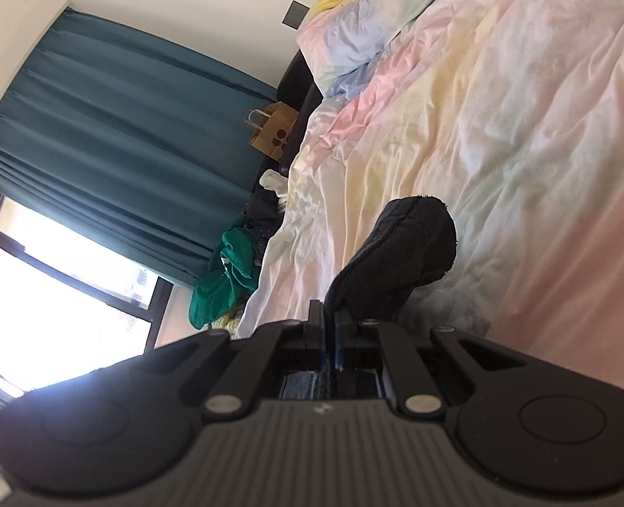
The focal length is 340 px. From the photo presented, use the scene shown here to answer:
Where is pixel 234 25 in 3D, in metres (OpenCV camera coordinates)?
(-0.434, -1.208, 1.510)

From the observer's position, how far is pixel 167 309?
186.4cm

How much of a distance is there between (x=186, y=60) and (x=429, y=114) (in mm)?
1973

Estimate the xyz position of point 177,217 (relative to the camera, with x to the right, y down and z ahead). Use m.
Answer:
(-0.737, -0.185, 1.763)

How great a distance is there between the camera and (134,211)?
1.676 metres

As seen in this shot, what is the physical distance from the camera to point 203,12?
4.715 feet

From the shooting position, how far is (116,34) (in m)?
1.610

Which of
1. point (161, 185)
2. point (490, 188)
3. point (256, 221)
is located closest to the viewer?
point (490, 188)

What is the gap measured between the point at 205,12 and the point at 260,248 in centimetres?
130.0

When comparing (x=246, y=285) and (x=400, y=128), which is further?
(x=246, y=285)

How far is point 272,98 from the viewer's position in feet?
6.563

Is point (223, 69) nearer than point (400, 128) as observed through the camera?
No

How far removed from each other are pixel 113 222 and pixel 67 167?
0.450 metres

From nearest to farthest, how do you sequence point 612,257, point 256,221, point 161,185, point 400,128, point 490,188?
point 612,257 < point 490,188 < point 400,128 < point 256,221 < point 161,185

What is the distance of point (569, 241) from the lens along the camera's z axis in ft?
0.580

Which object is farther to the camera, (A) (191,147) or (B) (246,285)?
(A) (191,147)

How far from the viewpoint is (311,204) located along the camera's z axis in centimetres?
72.7

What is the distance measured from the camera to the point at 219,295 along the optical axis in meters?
1.630

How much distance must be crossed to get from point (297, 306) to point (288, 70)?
5.024ft

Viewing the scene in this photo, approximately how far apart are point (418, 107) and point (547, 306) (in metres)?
0.362

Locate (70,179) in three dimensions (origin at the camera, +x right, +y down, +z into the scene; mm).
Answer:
(-1361, -383, 1544)

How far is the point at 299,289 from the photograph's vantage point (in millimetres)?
625

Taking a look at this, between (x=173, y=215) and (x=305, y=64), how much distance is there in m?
1.060
